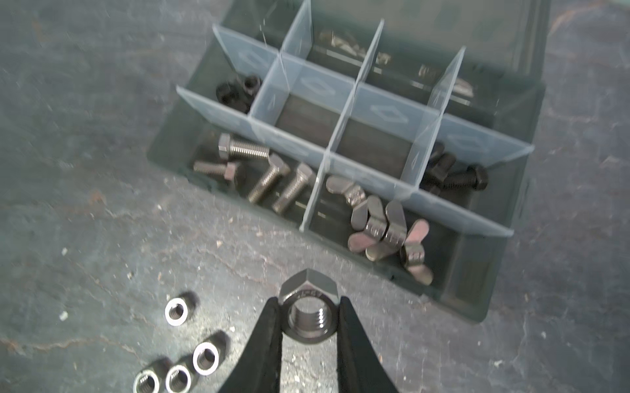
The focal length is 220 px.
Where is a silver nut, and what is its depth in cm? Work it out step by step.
Pixel: (309, 328)
Edge pixels: (278, 303), (337, 309)
Apparent span = √((337 − 278)² + (309 − 303)²) = 59 px
Actual span ≈ 2.2 cm
Distance from the camera = focal length × actual span / apparent span = 220 × 2.2 / 59 = 8.2 cm
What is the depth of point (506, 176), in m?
0.18
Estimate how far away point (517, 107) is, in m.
0.20
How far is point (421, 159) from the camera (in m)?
0.18
